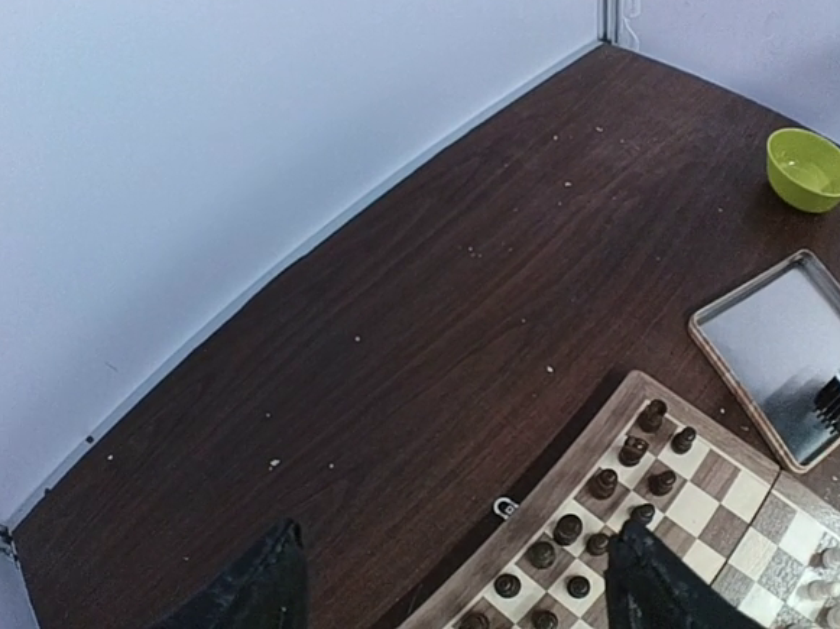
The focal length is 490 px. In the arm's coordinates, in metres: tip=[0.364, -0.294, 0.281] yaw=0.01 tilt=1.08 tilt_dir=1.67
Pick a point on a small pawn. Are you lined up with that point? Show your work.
Small pawn: pixel (836, 557)
Spot straight below the gripper: (516, 593)
Gap right in the image: about 0.233 m
Gap up in the image: about -0.015 m, ignoring height (the point only appears above the landing spot because of the viewpoint)
Image right, in the arm's axes = (cos(yaw), sin(yaw)) = (cos(0.01), sin(0.01)) = (1.000, 0.010)
Image up, in the arm's axes = (-sin(yaw), cos(yaw)) = (-0.010, 1.000)
Move = gap right * image right + gap up * image up = 0.233 * (1.000, 0.010) + (-0.015) * (-0.010, 1.000) = (0.233, -0.013) m
Goal = tip + move = (0.364, -0.294) + (0.233, -0.013) = (0.597, -0.307) m
Distance to move = sqrt(0.233^2 + (-0.013)^2) = 0.233 m
Lined up (within 0.02 m)? 0.233 >= 0.02, so no
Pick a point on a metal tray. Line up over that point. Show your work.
Metal tray: pixel (775, 336)
Spot straight below the gripper: (516, 593)
Gap right in the image: about 0.248 m
Gap up in the image: about 0.187 m
Image right, in the arm's axes = (cos(yaw), sin(yaw)) = (cos(0.01), sin(0.01)) = (1.000, 0.010)
Image up, in the arm's axes = (-sin(yaw), cos(yaw)) = (-0.010, 1.000)
Move = gap right * image right + gap up * image up = 0.248 * (1.000, 0.010) + 0.187 * (-0.010, 1.000) = (0.246, 0.189) m
Goal = tip + move = (0.364, -0.294) + (0.246, 0.189) = (0.610, -0.105) m
Distance to move = sqrt(0.246^2 + 0.189^2) = 0.310 m
Already lined up (within 0.02 m)? 0.310 >= 0.02, so no
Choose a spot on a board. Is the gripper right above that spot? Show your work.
Board: pixel (743, 524)
Spot straight below the gripper: (516, 593)
Gap right in the image: about 0.163 m
Gap up in the image: about 0.027 m
Image right, in the arm's axes = (cos(yaw), sin(yaw)) = (cos(0.01), sin(0.01)) = (1.000, 0.010)
Image up, in the arm's axes = (-sin(yaw), cos(yaw)) = (-0.010, 1.000)
Move = gap right * image right + gap up * image up = 0.163 * (1.000, 0.010) + 0.027 * (-0.010, 1.000) = (0.163, 0.029) m
Goal = tip + move = (0.364, -0.294) + (0.163, 0.029) = (0.527, -0.265) m
Distance to move = sqrt(0.163^2 + 0.029^2) = 0.166 m
Lined up (within 0.02 m)? 0.166 >= 0.02, so no
